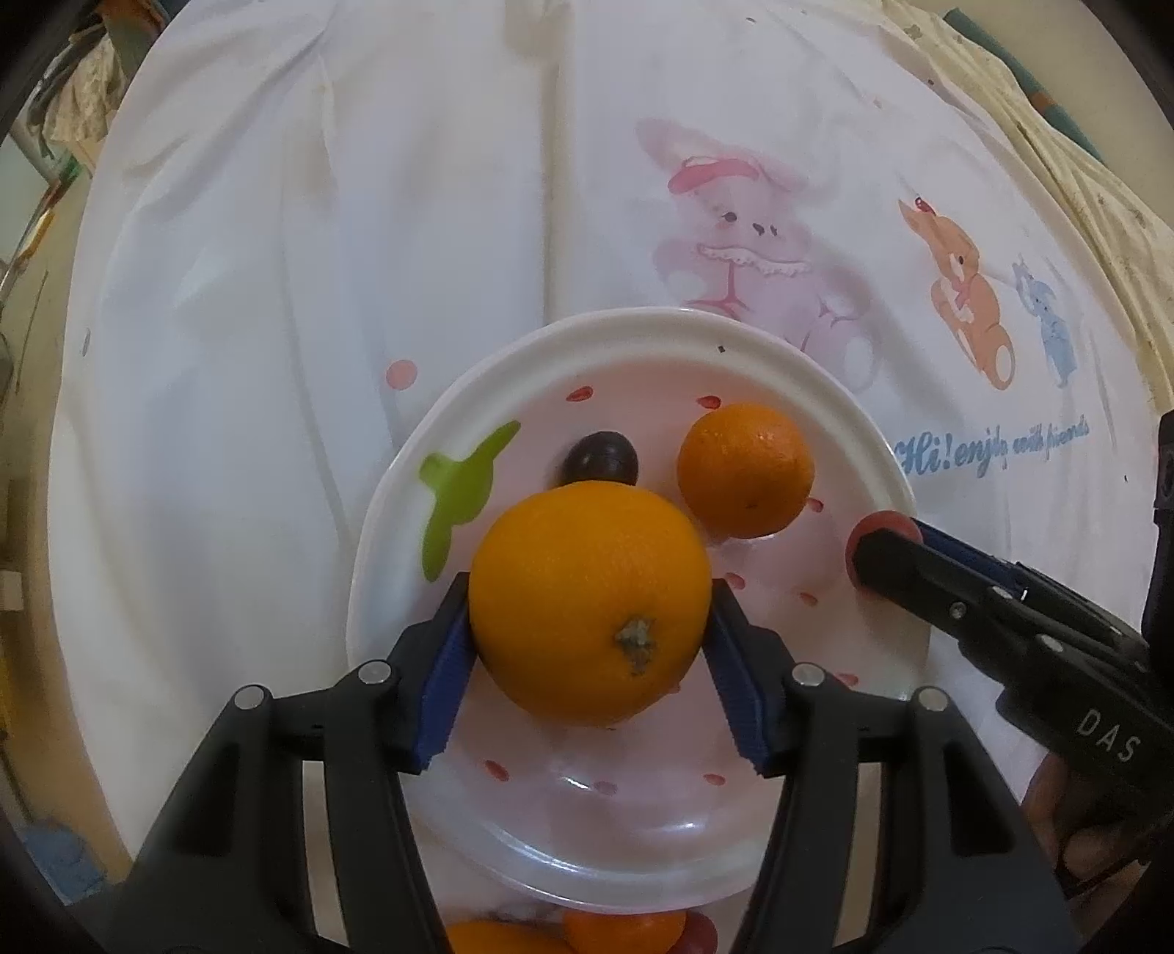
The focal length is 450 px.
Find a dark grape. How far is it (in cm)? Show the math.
Position in the image: (605, 455)
Edges: (565, 458), (637, 458)
Size in pixels = 637 - 565 = 72 px
Actual size ≈ 2.2 cm
Depth = focal length · actual size / size in pixels = 450 · 2.2 / 72 = 13.8 cm
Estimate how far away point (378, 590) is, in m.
0.106
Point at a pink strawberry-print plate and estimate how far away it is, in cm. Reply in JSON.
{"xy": [646, 813], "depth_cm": 12.0}
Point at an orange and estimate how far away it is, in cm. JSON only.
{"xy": [588, 581], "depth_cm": 8.5}
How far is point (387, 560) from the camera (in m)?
0.109
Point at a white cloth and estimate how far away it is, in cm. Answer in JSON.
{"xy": [336, 200], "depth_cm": 13.0}
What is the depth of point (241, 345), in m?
0.112
